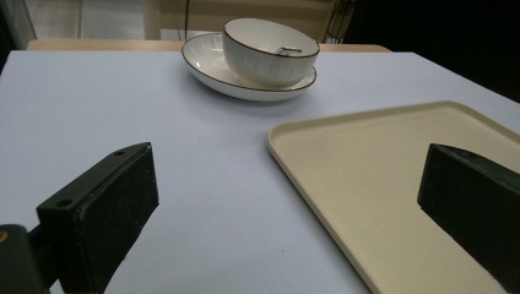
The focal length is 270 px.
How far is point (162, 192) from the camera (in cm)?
20.3
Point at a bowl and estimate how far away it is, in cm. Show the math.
Pixel: (276, 63)
Edges: (223, 39), (312, 67)
Span in the image = √((312 − 223)² + (67 − 39)²) = 93 px
Actual span ≈ 10.4 cm
Distance = focal length × actual span ÷ span in the image = 270 × 10.4 ÷ 93 = 30.2 cm
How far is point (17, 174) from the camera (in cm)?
19.1
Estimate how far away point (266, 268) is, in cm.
17.3
